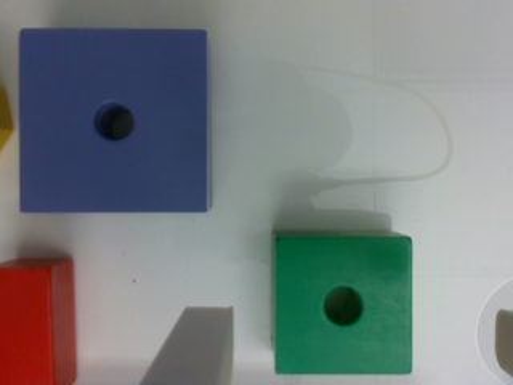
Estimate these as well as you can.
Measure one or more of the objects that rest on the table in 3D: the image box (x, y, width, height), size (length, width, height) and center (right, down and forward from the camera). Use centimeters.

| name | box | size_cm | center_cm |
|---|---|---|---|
| green square block | [274, 233, 138, 141] | [6.0, 5.9, 3.2] | [3.8, 4.8, 22.9] |
| blue square block | [19, 29, 191, 183] | [7.9, 7.8, 2.9] | [-6.1, -3.1, 22.6] |

